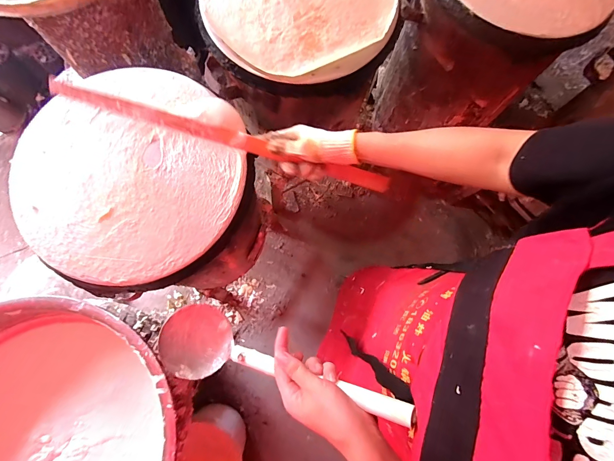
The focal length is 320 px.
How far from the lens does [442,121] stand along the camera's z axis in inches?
36.40

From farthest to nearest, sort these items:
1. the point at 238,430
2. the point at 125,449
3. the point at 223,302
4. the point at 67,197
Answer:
the point at 223,302 → the point at 238,430 → the point at 125,449 → the point at 67,197

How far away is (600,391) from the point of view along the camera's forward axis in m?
0.184

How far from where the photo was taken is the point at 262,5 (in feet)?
1.980

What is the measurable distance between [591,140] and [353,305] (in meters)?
0.561

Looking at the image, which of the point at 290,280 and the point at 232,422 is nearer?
the point at 232,422

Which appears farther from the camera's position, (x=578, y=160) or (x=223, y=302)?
(x=223, y=302)

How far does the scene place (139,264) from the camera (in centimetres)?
50.0

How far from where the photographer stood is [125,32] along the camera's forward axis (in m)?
0.727

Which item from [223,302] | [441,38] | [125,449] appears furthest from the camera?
[223,302]

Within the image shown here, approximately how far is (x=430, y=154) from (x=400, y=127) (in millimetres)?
693

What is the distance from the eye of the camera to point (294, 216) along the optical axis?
141.3cm

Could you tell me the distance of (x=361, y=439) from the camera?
0.967 ft

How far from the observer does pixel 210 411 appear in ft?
3.858

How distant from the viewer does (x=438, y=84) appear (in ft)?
2.733

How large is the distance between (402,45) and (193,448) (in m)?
1.281

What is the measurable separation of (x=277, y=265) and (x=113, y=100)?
94.2 centimetres

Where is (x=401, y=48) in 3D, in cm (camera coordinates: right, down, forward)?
(25.9, -50.1, 89.4)

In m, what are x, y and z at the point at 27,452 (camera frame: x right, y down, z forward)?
(-0.552, 0.438, 0.629)

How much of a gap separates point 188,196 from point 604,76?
3.277 ft

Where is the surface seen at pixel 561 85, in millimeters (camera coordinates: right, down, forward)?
(1171, -665, 1512)

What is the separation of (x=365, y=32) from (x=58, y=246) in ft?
2.138

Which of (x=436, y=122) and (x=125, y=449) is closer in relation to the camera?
(x=125, y=449)
